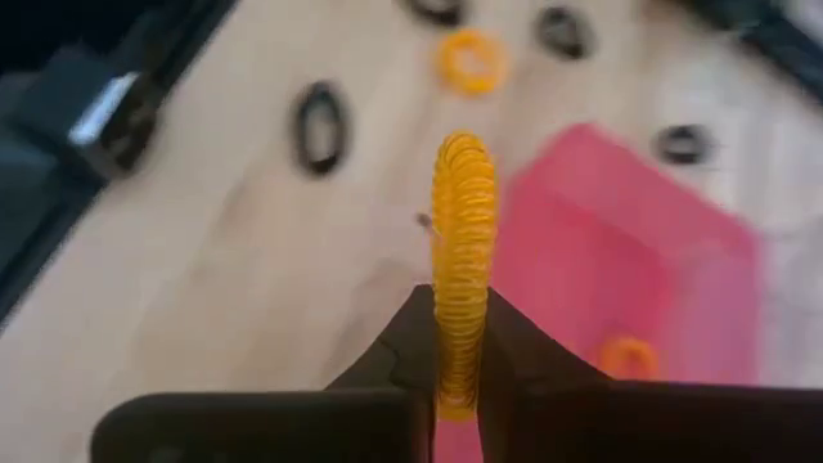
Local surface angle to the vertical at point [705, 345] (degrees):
3
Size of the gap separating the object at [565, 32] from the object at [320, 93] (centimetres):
19.5
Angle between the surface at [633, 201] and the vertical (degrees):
7
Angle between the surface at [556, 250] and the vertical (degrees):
89
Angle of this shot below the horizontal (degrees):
66
